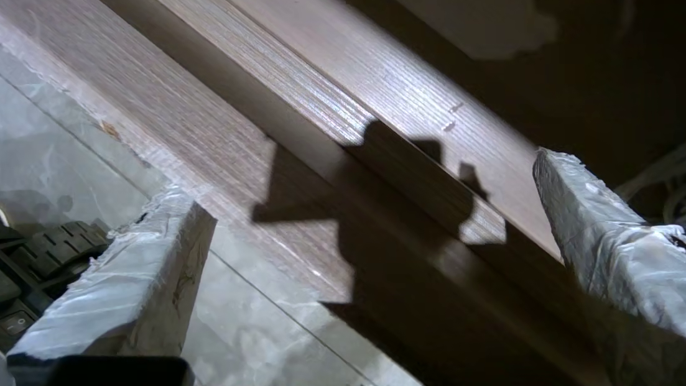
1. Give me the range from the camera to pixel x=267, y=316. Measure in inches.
23 in
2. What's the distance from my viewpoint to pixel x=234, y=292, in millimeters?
583 mm
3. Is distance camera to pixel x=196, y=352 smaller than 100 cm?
yes
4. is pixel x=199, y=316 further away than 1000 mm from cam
no
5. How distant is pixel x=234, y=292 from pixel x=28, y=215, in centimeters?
35 cm
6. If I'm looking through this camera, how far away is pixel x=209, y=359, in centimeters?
60 cm
